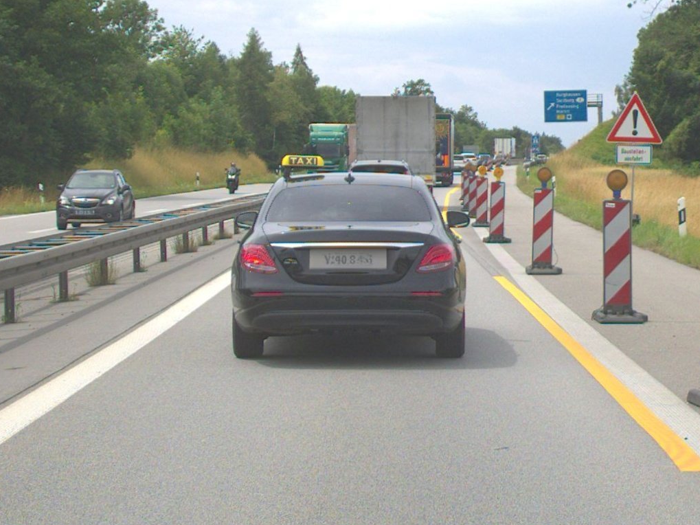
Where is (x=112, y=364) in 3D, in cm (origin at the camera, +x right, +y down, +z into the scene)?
(-183, 78, 1819)

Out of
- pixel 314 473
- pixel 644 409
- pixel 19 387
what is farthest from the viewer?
pixel 19 387

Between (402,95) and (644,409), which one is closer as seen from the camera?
(644,409)

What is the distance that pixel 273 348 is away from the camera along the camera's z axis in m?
17.7

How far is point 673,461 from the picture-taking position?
40.2ft

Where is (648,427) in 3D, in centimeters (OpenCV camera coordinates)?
(176, 97, 1388)

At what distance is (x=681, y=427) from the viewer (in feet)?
45.1

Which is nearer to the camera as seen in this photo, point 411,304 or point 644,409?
point 644,409

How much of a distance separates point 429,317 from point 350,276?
65cm

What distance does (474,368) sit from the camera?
58.0ft

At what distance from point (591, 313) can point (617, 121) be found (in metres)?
25.1

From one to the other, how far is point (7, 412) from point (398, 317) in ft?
11.3

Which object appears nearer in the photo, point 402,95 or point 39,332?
point 39,332

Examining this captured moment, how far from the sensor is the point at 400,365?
59.2ft

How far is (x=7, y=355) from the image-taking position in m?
20.1

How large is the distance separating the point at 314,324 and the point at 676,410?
3182 mm

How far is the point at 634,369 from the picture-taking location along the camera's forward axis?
17.6 metres

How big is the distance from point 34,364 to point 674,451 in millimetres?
7464

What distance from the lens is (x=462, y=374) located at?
17.3 meters

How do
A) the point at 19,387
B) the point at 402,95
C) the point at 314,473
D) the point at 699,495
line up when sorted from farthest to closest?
the point at 402,95 > the point at 19,387 > the point at 314,473 > the point at 699,495

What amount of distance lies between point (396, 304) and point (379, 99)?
5827 centimetres

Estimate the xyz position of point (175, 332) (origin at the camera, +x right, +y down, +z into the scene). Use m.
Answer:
(-1.60, 0.64, 21.61)

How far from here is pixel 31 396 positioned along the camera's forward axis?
15694 mm
